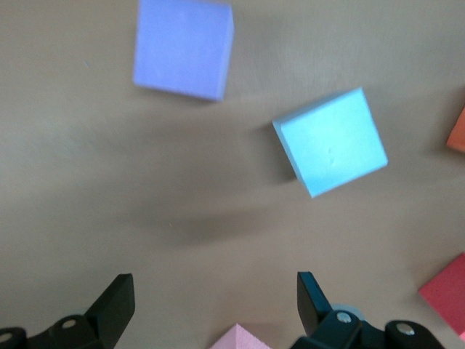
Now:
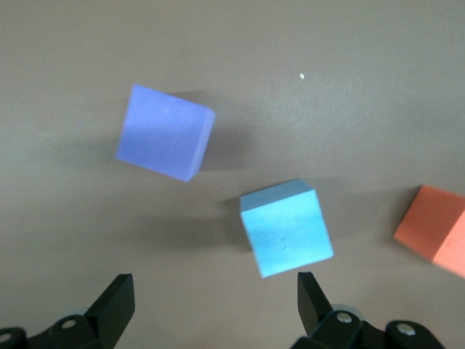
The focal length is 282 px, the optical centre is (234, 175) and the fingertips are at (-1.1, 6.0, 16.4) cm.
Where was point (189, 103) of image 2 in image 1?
[208, 5]
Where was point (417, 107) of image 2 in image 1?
out of view
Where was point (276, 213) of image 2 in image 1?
[320, 122]
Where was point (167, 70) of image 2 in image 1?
out of view
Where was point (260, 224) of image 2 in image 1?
[303, 137]
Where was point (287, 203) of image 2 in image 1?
[331, 109]
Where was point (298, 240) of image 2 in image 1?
[347, 150]
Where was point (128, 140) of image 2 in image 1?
[145, 60]
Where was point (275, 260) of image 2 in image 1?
[323, 177]
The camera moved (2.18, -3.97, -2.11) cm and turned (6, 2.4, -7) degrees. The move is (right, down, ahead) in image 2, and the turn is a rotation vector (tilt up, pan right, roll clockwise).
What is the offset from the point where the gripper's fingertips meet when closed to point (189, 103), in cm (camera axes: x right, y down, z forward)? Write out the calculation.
In image 1: (208, 5)
Lens distortion: small
Without the rotation = (208, 5) rotated by (-6, -2.4, 7) degrees = (216, 40)
Shift in y = 40 - 103 = -63 px
Pixels from centre = 40 - 175 = -135 px
Depth = (focal length × move down - pixels from centre × move ahead) / shift = (282 × (-3.97) - (-135) × (-2.11)) / (-63) = (-1119.54 - 284.85) / (-63) = -1404.39 / (-63) = 22.3 cm
Right of the camera = (x - centre x) × depth / focal length = (189 - 234) × 22.3 / 282 = -3.6 cm
Down from the camera = (y - centre y) × depth / focal length = (103 - 175) × 22.3 / 282 = -5.7 cm
Offset = (right, down, depth) - fingertips = (-3.6, -5.7, 22.3) - (-1.1, 6.0, 16.4) = (-2.5, -11.7, 5.9) cm
Between the fingers? no
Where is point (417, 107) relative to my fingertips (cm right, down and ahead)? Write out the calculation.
In image 1: out of view, so can't triangulate
Estimated depth ≈ 26.5 cm
Right of the camera ≈ 17.4 cm
Down from the camera ≈ -6.4 cm
Offset = (right, down, depth) - fingertips = (17.4, -6.4, 26.5) - (-1.1, 6.0, 16.4) = (18.5, -12.4, 10.1) cm
Between the fingers? no
